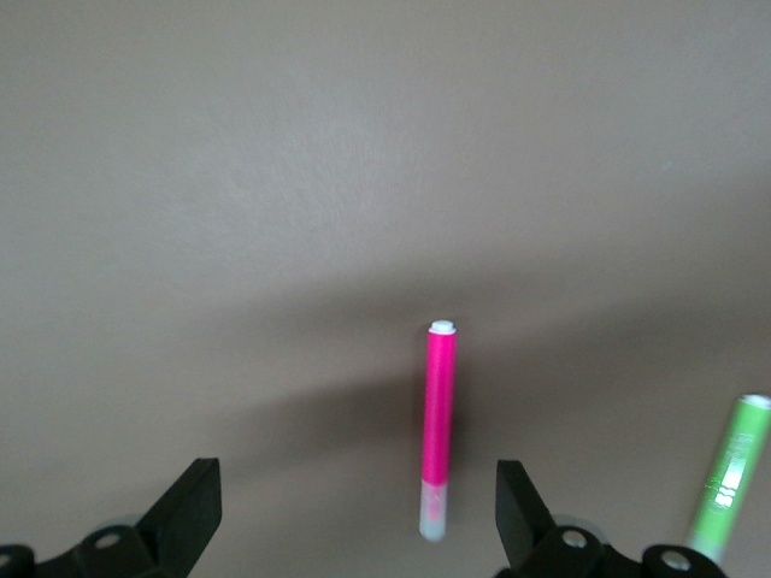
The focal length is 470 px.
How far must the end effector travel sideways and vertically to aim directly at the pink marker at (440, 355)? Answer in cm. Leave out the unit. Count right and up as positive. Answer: [4, 2]
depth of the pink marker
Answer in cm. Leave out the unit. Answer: 26
